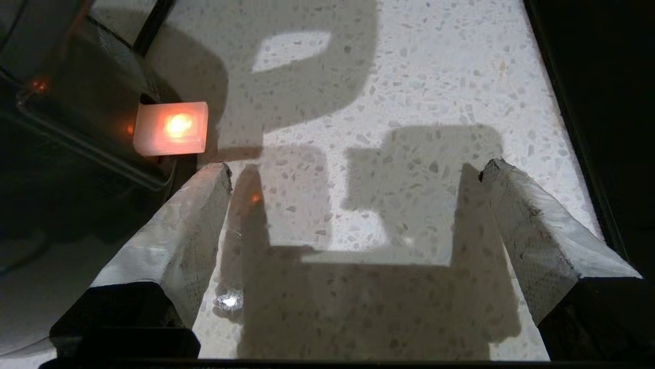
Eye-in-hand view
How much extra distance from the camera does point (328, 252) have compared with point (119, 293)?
6.4 cm.
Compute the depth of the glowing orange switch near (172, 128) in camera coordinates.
11.3 cm.
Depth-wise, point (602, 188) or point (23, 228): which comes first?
Point (23, 228).
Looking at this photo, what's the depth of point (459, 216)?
13.5 cm.
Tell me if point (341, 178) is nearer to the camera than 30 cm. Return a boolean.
True
